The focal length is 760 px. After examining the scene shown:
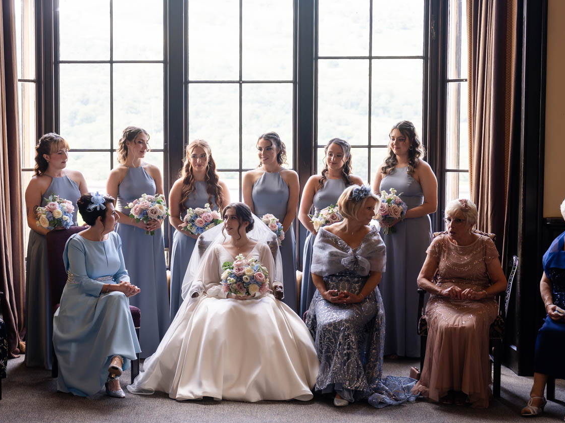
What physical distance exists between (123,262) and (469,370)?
2.52 meters

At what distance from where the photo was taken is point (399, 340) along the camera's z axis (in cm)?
616

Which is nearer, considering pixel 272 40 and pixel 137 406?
pixel 137 406

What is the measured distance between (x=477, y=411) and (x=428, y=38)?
11.5ft

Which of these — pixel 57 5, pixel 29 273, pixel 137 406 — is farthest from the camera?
pixel 57 5

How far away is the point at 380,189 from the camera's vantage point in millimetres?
6196

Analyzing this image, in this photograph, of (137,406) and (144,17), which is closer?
(137,406)

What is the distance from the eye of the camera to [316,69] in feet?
22.7

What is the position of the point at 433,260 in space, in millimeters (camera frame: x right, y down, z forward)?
(1031, 341, 5314)

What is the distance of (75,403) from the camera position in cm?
474

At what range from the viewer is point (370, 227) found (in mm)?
5382

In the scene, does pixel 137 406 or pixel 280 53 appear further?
pixel 280 53

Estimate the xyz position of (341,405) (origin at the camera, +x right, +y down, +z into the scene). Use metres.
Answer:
(0.37, 1.21, 4.77)

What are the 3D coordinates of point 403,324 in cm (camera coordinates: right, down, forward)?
(96, 91, 617)

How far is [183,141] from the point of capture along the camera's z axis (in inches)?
269

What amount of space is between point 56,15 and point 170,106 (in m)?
1.29

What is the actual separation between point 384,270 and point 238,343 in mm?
1416

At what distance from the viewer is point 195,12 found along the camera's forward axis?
6887 mm

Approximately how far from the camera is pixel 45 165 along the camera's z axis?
5.75 metres

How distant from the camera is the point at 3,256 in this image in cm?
594

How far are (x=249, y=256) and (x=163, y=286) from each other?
3.44ft

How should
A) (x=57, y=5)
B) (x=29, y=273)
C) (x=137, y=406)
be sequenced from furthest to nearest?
(x=57, y=5), (x=29, y=273), (x=137, y=406)

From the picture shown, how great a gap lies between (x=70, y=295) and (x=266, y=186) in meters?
1.87
